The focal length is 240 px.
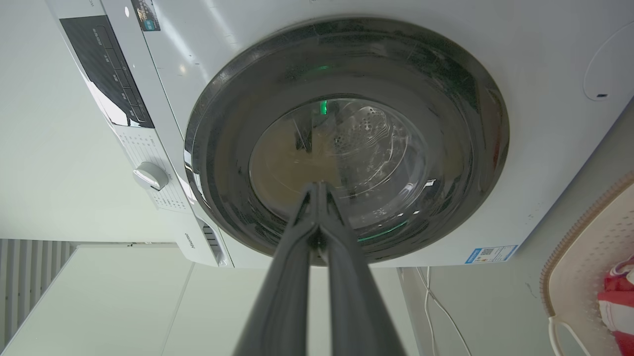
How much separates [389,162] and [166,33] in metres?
0.386

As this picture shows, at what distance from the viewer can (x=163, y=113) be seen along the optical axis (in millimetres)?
369

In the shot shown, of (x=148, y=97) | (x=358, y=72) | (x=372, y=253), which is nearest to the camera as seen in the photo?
(x=358, y=72)

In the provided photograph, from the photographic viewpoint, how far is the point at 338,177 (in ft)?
1.583

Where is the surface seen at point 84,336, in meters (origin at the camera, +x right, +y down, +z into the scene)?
(-1.109, 0.775, 1.122)

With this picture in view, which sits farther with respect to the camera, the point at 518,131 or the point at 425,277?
the point at 425,277

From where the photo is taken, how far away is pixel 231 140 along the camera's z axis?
0.346m

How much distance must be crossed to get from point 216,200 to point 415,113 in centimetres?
33.9

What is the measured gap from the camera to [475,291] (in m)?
0.795

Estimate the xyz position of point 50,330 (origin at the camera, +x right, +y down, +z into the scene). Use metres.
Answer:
(-1.301, 0.758, 1.125)

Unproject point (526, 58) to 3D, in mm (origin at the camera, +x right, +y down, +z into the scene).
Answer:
(277, -156, 311)

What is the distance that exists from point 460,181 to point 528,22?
23.0cm

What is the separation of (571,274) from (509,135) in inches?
9.98

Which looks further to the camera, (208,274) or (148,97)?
(208,274)

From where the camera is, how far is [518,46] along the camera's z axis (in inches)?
11.85

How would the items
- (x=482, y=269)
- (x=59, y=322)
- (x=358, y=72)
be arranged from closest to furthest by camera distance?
(x=358, y=72)
(x=482, y=269)
(x=59, y=322)

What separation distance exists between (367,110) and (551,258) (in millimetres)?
369

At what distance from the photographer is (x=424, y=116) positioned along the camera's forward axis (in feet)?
1.074

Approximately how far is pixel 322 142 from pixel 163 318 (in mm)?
1348

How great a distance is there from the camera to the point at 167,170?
0.440 metres

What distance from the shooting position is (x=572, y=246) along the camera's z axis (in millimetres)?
346

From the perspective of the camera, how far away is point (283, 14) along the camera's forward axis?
27.2 cm

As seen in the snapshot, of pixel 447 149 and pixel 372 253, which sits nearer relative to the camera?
pixel 447 149
